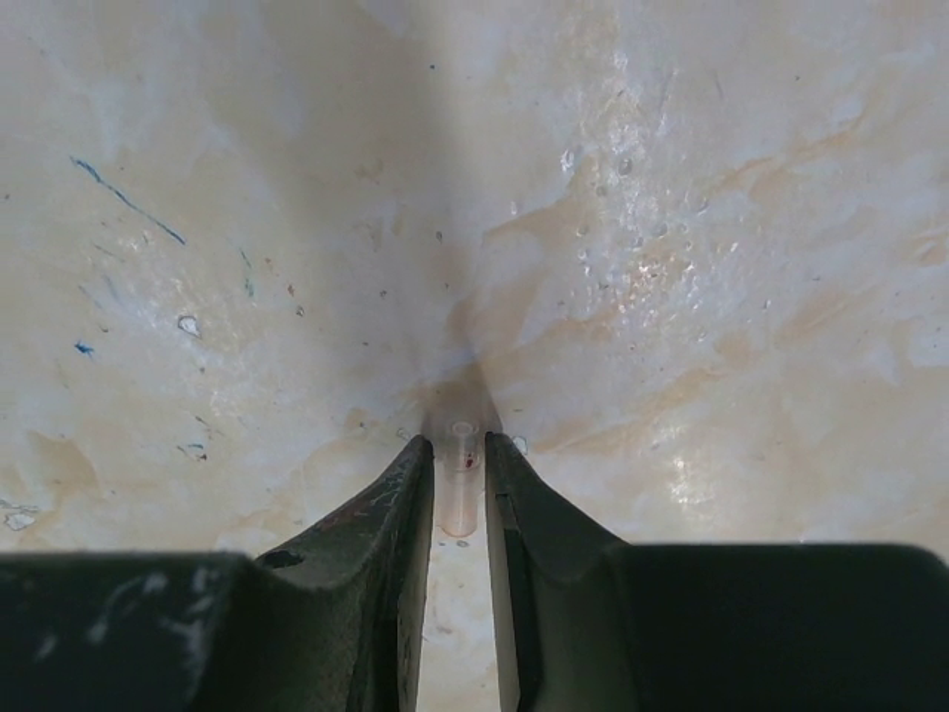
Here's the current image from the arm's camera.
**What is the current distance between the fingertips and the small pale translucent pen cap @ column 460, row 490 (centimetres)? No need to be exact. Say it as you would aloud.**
two centimetres

